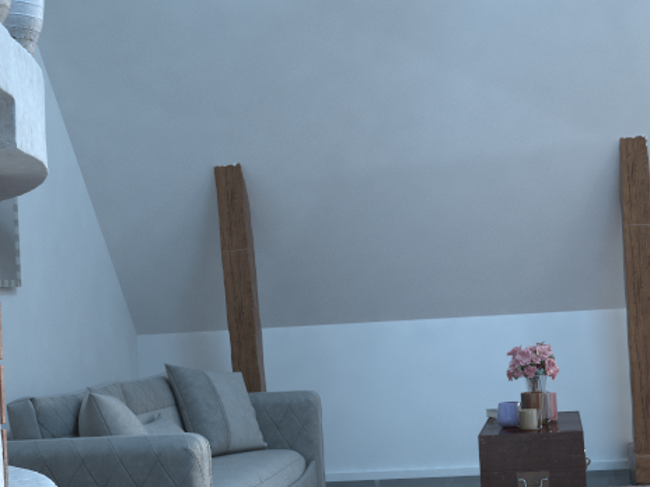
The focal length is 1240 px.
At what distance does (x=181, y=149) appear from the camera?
6.90 m

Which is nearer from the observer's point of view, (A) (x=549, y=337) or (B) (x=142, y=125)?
(B) (x=142, y=125)

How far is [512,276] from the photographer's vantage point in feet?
23.6

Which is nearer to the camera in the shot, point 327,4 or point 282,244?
point 327,4

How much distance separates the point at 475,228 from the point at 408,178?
1.67ft

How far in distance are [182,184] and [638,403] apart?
281 centimetres

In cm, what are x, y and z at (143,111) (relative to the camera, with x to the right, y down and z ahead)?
(-96, -71, 677)

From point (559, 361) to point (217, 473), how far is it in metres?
2.62

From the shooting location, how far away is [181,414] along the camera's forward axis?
20.6ft

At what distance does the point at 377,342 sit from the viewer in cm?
752

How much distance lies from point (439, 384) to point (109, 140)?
239 centimetres

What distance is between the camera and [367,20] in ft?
20.6

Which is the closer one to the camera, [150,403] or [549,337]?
[150,403]

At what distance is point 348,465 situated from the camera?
24.7 ft

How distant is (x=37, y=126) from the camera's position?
105 inches

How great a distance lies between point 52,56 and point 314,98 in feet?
4.51

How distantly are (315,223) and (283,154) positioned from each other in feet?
1.61

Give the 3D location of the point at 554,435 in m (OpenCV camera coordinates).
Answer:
(0.92, 0.77, 4.92)

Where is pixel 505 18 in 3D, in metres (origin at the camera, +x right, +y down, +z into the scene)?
(0.90, -1.13, 6.19)

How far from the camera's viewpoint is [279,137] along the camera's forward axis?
22.2 feet

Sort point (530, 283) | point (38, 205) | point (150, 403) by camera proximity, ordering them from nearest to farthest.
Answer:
point (150, 403), point (38, 205), point (530, 283)

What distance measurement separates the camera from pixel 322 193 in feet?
22.9

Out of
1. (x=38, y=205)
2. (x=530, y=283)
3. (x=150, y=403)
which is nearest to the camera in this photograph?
(x=150, y=403)
